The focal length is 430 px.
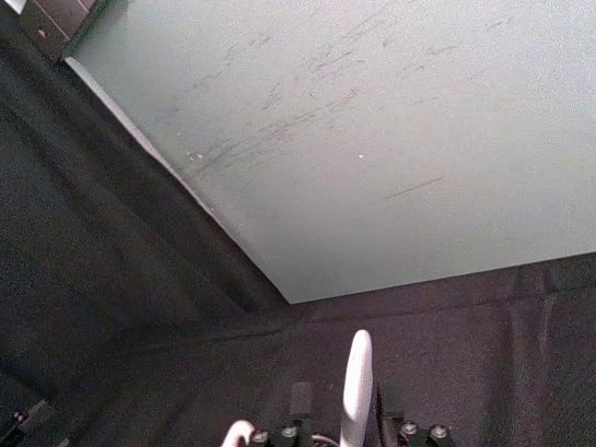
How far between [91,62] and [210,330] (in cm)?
59.1

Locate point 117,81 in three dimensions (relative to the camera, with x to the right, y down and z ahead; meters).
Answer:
(-0.355, -0.280, 0.870)

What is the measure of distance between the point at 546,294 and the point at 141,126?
2.746 feet

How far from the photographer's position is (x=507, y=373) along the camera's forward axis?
300mm

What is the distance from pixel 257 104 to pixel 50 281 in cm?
55.1

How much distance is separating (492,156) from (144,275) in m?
0.750

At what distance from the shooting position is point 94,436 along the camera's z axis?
0.620 m

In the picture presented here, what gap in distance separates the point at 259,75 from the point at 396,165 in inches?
10.73

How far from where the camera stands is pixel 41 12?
2.573 feet

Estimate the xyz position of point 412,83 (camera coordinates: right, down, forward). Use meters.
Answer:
(0.168, -0.204, 0.627)

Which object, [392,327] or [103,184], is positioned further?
[103,184]

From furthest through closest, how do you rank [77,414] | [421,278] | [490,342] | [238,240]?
1. [238,240]
2. [421,278]
3. [77,414]
4. [490,342]

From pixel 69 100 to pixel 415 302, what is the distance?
0.794 meters

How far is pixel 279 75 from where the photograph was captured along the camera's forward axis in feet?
2.328

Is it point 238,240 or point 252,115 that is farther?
point 238,240

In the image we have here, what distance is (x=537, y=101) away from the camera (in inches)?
22.55

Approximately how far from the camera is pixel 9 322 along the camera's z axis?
83.5 centimetres

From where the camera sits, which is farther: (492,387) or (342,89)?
(342,89)

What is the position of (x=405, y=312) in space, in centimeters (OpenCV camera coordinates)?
(10.4, 8.6, 41.2)

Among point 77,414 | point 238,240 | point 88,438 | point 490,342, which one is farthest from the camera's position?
point 238,240

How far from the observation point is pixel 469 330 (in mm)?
347

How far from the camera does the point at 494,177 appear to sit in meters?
0.667

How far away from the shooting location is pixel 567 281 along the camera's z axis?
325mm
